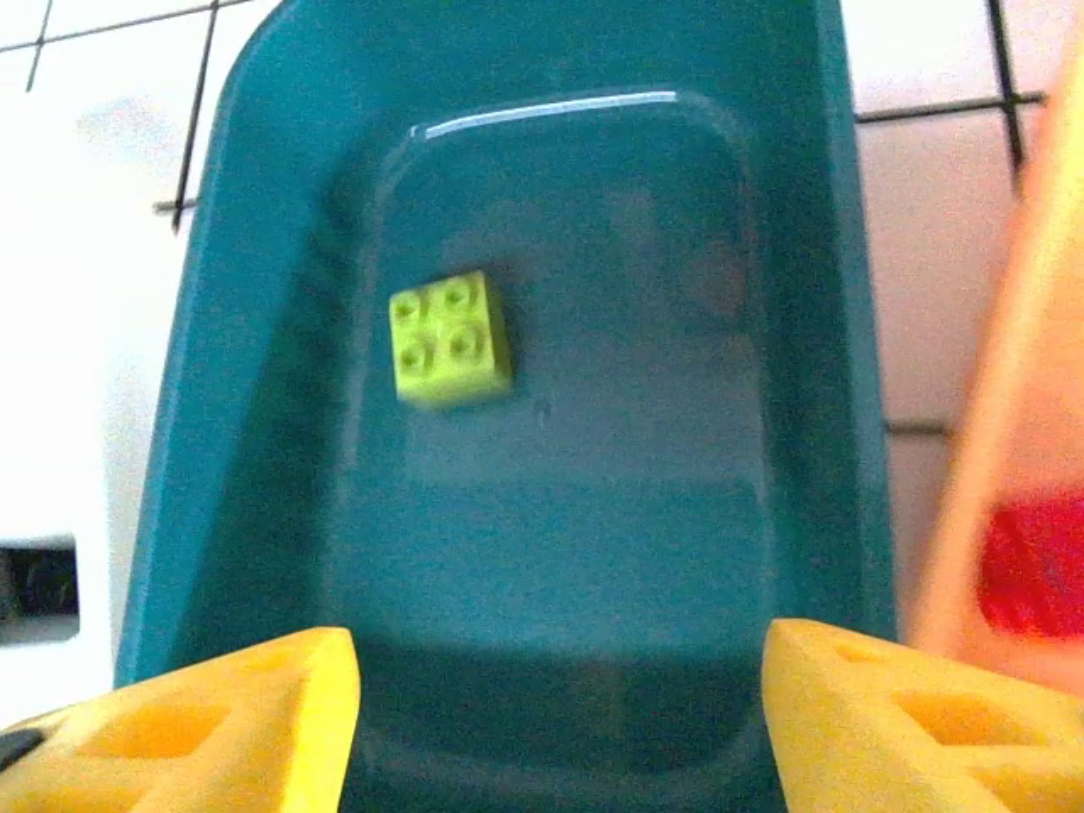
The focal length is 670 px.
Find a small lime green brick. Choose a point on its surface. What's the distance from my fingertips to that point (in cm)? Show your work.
Where the fingertips would meet: pixel (556, 660), depth ≈ 9.3 cm
Small lime green brick: pixel (449, 339), depth ≈ 19.9 cm
Forward = object depth - fingertip depth = 19.9 - 9.3 = 10.6 cm
Right of the fingertips ≈ -2.9 cm
Down from the fingertips ≈ -5.6 cm
Straight-line distance = sqrt(forward^2 + right^2 + down^2) = sqrt(10.6^2 + (-2.9)^2 + (-5.6)^2) = 12.3 cm
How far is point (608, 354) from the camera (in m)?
0.206
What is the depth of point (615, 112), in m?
0.223
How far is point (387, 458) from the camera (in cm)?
21.6
